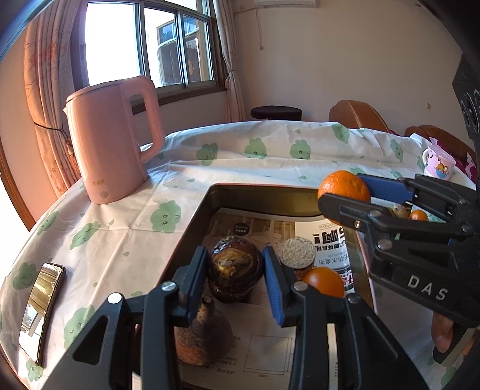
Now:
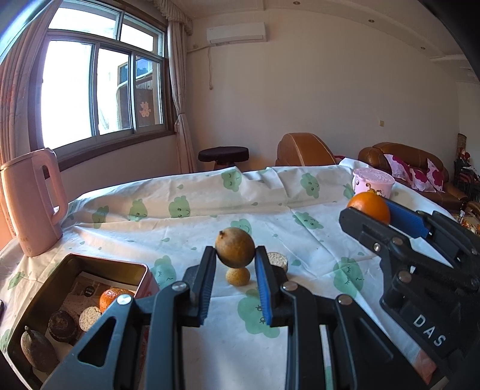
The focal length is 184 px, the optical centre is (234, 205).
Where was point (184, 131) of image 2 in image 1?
[236, 88]
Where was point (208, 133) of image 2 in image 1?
[259, 92]
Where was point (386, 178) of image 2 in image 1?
[450, 158]
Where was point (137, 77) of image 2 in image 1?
[185, 35]
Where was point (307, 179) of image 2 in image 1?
[394, 145]
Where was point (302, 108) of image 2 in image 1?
[353, 77]
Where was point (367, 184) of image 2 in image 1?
[438, 159]
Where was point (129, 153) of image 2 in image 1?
[182, 106]
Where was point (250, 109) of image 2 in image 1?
[302, 71]
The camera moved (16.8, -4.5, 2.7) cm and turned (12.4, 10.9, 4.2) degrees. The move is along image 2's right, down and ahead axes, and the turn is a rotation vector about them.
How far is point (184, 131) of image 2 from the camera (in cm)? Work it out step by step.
Same point in image 1: (236, 88)
Lens distortion: too large to triangulate
Estimated depth ≈ 212.1 cm
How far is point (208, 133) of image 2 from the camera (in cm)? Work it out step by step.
Same point in image 1: (259, 92)
Lens distortion: too large to triangulate
Estimated depth ≈ 238.1 cm
